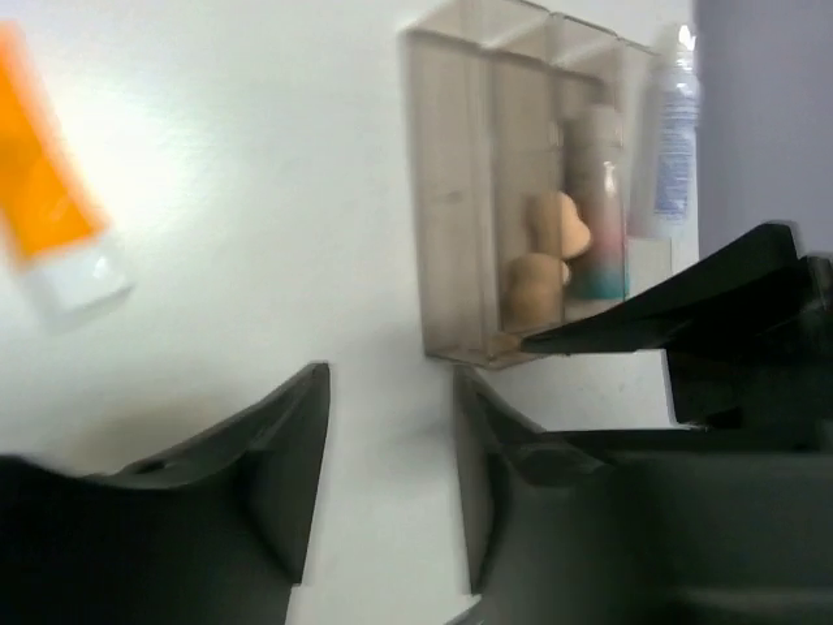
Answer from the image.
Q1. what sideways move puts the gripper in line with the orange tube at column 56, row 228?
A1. 14 centimetres to the left.

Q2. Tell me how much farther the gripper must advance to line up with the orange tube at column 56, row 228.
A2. 8 centimetres.

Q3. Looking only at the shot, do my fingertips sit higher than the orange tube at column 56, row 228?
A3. No.

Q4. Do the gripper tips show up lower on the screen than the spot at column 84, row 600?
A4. No.

